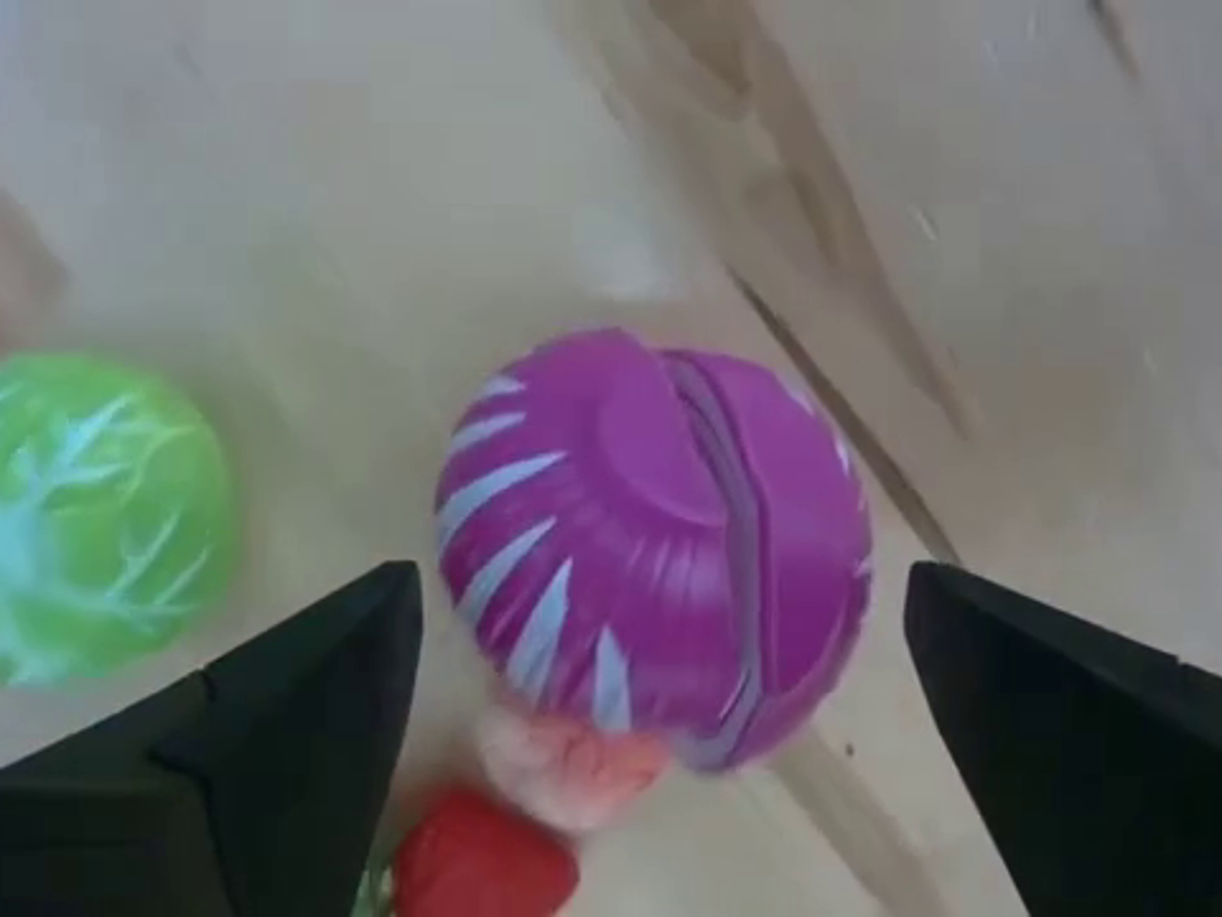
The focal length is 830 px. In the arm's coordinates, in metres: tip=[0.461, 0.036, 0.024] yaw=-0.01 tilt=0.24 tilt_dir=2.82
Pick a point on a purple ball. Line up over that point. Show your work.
Purple ball: at (653, 541)
Where the gripper would land: (691, 602)
Error right in the image ≈ -0.002 m
Error up in the image ≈ 0.015 m
Image right, in the arm's axes = (cos(yaw), sin(yaw)) = (cos(-0.01), sin(-0.01)) = (1.000, -0.010)
Image up, in the arm's axes = (-sin(yaw), cos(yaw)) = (0.010, 1.000)
Move = error right × image right + error up × image up = -0.002 × (1.000, -0.010) + 0.015 × (0.010, 1.000) = (-0.002, 0.015) m
Target = tip + move = (0.461, 0.036) + (-0.002, 0.015) = (0.459, 0.051) m
Length of the move = √((-0.002)² + 0.015²) = 0.015 m
Lined up before the move (within 0.02 m)? 0.015 < 0.02, so yes
